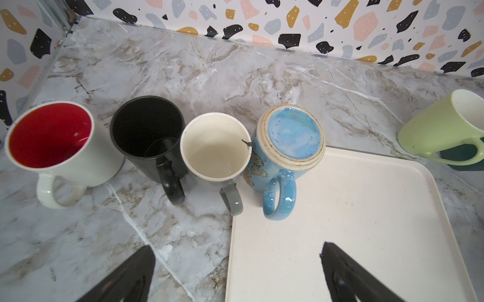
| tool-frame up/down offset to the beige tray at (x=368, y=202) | 4.5 in down |
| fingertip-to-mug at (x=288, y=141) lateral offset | 2.1 in to the right |
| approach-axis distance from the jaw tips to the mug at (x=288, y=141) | 4.4 in |
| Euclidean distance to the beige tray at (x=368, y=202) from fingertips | 12.1 in |
